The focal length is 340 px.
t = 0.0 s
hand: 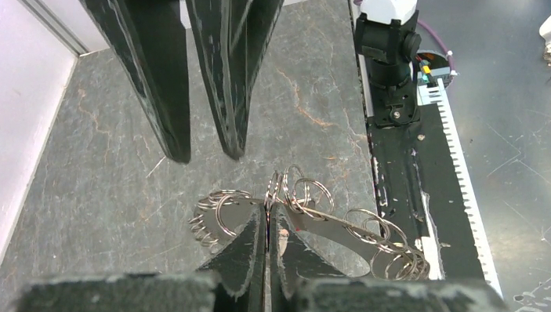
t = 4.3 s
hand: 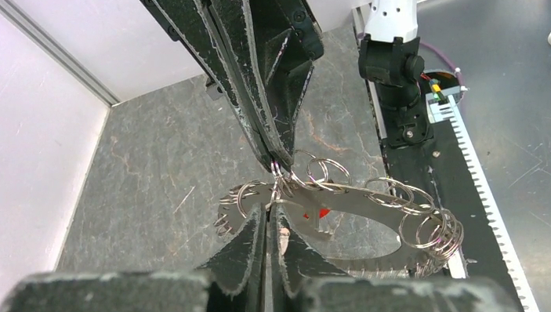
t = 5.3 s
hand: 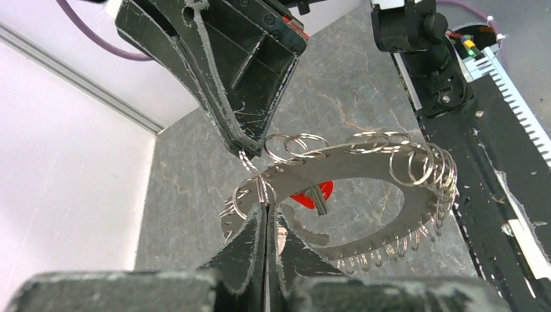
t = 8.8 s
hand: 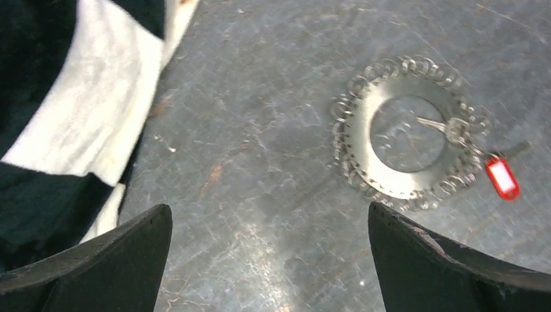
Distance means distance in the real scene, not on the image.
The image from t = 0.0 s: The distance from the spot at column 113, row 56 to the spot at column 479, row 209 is 86.0 cm.
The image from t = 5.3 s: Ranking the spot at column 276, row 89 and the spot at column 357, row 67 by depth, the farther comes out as the spot at column 357, row 67.
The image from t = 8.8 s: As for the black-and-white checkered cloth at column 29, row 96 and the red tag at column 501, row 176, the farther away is the red tag.
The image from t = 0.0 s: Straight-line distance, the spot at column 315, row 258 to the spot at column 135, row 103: 75.0 cm.
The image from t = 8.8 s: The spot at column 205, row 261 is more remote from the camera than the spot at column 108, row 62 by 7.0 cm.
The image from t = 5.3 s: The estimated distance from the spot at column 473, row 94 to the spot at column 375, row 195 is 20.4 cm.
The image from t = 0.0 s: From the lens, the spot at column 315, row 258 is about 8.8 cm away.
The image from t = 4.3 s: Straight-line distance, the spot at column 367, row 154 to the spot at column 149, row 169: 48.4 cm.
